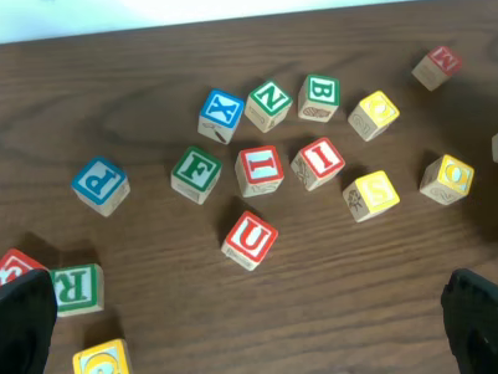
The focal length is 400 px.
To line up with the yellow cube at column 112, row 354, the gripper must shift left.
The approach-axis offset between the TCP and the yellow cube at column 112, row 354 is 9.8 centimetres.
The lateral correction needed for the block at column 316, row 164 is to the right.
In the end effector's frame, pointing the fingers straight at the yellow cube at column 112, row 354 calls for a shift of 8.3 centimetres to the left and 15.2 centimetres down.
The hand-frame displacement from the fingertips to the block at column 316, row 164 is 5.8 centimetres to the right, 8.4 centimetres down and 22.3 centimetres forward.
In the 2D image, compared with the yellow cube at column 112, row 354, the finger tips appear higher.
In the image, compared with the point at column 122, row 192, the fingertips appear lower.
